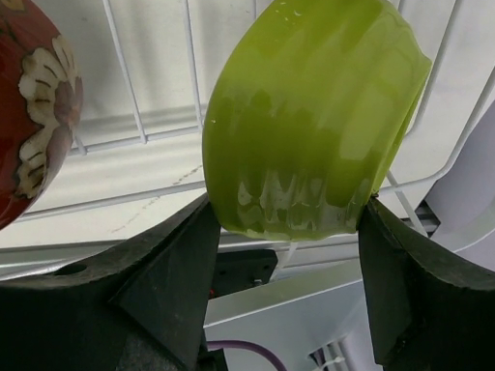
**Question:** How distant is the yellow-green bowl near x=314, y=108 from the gripper fingertips?
**Answer:** 55 millimeters

